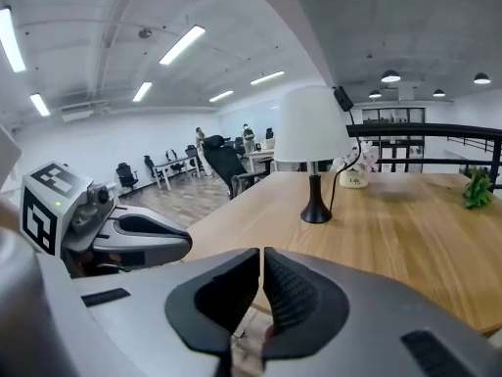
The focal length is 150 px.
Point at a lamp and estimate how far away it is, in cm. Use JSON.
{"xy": [311, 128], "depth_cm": 31.5}
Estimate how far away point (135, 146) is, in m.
4.569
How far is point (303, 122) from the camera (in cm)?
32.0
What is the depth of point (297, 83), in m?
4.996
